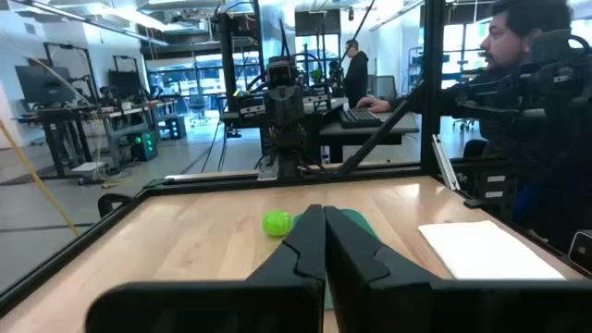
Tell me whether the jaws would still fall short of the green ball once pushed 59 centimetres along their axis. No.
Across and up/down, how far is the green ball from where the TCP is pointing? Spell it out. Four centimetres left, twenty centimetres down.
